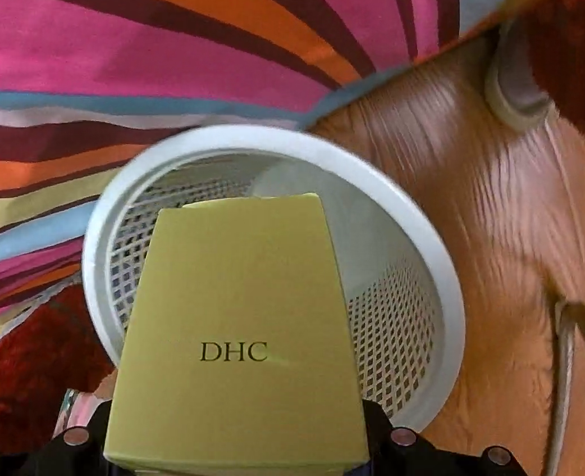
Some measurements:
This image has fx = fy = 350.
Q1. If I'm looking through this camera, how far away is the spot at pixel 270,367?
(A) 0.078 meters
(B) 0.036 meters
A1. A

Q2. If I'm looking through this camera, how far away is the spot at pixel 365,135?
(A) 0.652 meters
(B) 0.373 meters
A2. B

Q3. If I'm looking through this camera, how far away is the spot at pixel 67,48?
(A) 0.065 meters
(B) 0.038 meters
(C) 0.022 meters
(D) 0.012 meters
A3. A

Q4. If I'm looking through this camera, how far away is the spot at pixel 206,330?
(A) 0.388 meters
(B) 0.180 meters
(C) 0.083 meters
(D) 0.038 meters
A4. C

